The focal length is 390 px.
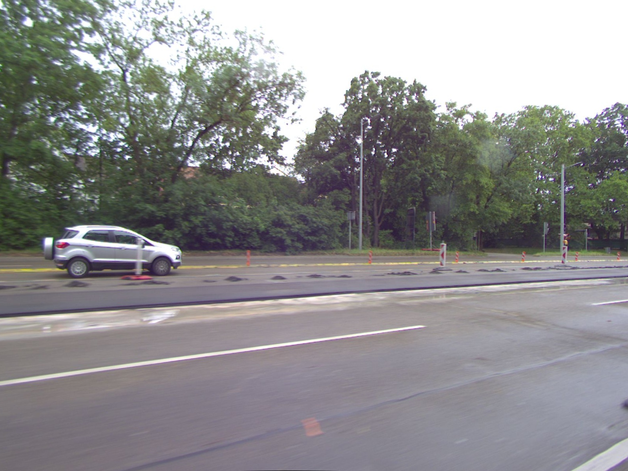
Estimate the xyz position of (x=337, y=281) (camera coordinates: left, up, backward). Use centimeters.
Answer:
(-73, -139, -1215)

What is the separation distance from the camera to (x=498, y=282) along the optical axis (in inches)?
555

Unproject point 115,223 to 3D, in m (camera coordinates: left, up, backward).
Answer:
(13.09, 0.78, -24.74)

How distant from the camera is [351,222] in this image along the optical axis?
105 ft

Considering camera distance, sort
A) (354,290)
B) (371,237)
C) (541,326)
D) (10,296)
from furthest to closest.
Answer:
(371,237), (354,290), (10,296), (541,326)

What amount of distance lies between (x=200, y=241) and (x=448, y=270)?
50.4 ft

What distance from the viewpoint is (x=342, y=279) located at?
12662mm

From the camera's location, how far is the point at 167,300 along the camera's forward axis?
8.23 m

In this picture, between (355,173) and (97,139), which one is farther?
(355,173)

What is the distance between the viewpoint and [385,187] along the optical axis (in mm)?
37950

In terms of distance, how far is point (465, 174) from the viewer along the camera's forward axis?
35781mm

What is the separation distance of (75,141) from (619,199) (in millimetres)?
65075

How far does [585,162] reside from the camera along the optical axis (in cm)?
6594

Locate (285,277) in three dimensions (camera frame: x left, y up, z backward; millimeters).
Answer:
(945, -1330, -12770)

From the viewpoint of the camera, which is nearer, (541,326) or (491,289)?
(541,326)

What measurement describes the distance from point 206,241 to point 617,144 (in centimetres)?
6302

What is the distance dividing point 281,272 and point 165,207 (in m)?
11.3

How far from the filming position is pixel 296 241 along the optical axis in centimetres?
2740

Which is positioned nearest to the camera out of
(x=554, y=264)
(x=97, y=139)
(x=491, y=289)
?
(x=491, y=289)

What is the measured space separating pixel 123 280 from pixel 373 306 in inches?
283

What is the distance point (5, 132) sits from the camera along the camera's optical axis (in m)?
20.7

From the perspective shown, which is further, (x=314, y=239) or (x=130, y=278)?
(x=314, y=239)

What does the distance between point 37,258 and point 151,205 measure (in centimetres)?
1042
